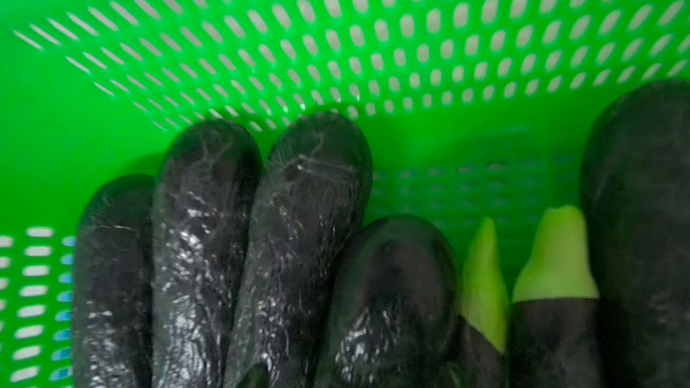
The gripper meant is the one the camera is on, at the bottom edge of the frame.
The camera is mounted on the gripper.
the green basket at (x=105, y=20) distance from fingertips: 11.7 cm
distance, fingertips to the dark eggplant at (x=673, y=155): 10.4 cm
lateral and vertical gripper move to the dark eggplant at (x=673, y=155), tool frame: 8.5 cm to the right; 5.5 cm up
